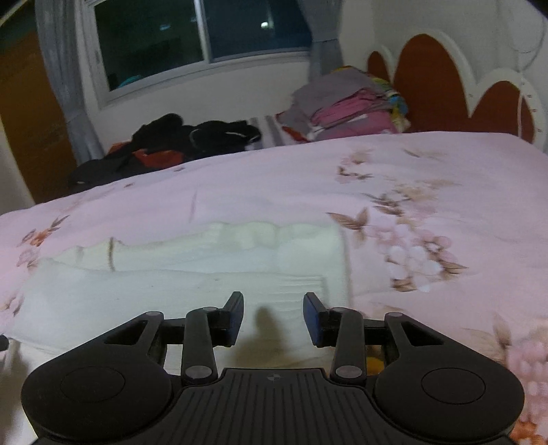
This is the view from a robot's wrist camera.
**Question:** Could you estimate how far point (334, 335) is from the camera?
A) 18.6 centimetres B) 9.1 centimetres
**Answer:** B

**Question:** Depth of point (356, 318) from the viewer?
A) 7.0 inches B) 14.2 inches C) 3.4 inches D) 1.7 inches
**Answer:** C

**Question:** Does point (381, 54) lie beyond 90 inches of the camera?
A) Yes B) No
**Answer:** B

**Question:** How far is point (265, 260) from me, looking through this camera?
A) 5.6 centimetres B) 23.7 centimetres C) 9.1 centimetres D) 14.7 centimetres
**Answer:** B

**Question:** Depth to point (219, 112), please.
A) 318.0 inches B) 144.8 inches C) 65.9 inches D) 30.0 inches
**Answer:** C

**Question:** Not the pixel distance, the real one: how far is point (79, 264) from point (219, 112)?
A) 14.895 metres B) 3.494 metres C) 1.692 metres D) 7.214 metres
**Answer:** C

